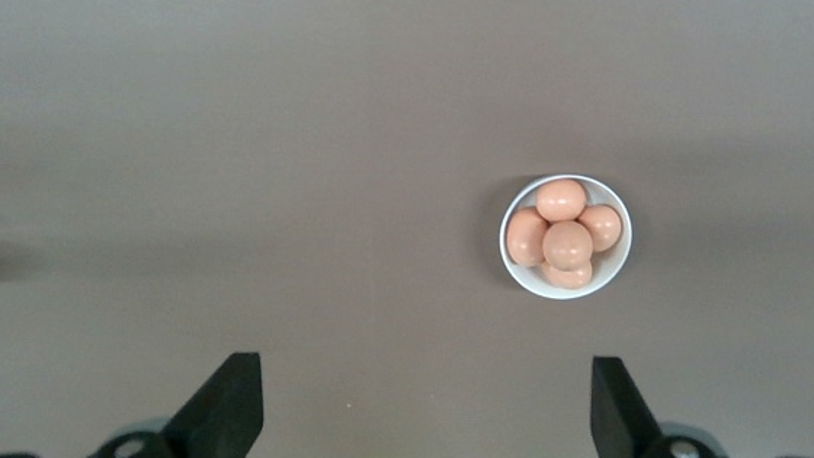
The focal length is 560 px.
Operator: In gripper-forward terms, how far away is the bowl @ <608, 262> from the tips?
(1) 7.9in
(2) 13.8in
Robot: 2
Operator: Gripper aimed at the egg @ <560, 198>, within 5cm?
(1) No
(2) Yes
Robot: 1
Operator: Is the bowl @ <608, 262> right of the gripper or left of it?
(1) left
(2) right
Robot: 2
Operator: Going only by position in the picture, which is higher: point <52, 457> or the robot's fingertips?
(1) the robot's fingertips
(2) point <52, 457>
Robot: 1
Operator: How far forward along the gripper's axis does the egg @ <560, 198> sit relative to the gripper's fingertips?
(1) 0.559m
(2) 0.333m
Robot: 2
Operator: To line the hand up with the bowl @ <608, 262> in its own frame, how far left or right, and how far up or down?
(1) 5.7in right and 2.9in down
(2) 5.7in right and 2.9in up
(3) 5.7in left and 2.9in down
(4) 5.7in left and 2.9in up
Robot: 1
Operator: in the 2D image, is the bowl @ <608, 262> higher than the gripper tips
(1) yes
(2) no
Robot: 1
